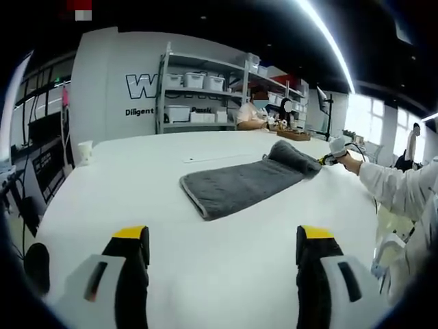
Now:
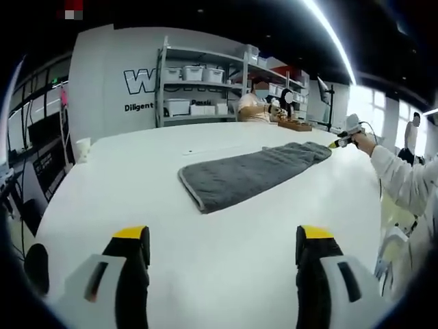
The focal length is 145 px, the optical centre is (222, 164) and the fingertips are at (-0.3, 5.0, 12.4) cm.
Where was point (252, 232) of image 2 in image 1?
[252, 239]
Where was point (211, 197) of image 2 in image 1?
[214, 205]
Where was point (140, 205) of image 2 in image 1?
[142, 210]
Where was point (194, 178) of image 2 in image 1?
[196, 186]
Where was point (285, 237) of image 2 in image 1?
[285, 244]
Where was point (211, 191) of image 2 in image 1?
[212, 199]
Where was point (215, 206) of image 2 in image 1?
[217, 214]
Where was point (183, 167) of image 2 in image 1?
[184, 175]
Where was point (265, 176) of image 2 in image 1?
[264, 186]
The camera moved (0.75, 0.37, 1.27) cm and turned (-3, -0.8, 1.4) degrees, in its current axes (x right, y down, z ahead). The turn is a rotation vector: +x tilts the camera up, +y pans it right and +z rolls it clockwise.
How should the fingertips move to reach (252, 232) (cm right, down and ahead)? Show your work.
Same point in image 1: (252, 239)
Lens distortion: too large to triangulate
Depth by eye: about 19.4 cm
Right of the camera: about 4.4 cm
Down from the camera: about 10.0 cm
Offset = (right, down, depth) - fingertips = (4.4, 10.0, 19.4) - (-0.3, 5.0, 12.4) = (4.7, 5.0, 7.0) cm
Would closing now pinch that exact spot? no
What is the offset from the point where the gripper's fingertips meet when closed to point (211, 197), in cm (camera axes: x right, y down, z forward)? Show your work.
Same point in image 1: (214, 205)
Lens distortion: small
With the camera's turn undone = (214, 205) rotated by (3, 0.8, -1.4) degrees = (217, 197)
Disparity in x = 217 - 211 = 6 px, too small to triangulate
Depth by eye: about 25.3 cm
Right of the camera: about -1.8 cm
Down from the camera: about 5.9 cm
Offset = (right, down, depth) - fingertips = (-1.8, 5.9, 25.3) - (-0.3, 5.0, 12.4) = (-1.5, 0.9, 12.9) cm
Would closing now pinch that exact spot? no
